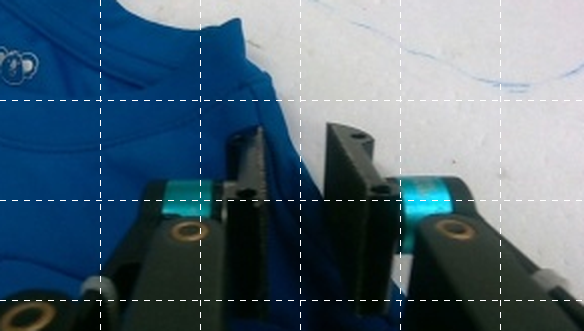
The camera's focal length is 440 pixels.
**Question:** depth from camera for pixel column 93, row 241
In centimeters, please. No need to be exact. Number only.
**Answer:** 9

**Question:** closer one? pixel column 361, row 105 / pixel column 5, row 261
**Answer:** pixel column 5, row 261

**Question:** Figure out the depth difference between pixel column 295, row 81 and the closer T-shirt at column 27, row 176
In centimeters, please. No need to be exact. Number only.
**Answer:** 2

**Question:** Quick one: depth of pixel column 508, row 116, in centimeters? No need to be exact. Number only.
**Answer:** 13

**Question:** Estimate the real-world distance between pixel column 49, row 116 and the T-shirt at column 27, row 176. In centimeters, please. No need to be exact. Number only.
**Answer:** 2

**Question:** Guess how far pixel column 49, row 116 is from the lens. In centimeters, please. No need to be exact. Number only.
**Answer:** 11

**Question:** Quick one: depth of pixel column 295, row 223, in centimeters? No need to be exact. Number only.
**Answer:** 10

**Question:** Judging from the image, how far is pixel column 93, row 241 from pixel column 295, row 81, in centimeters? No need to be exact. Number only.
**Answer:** 7

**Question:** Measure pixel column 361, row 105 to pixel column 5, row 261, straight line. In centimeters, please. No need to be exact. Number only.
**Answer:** 10

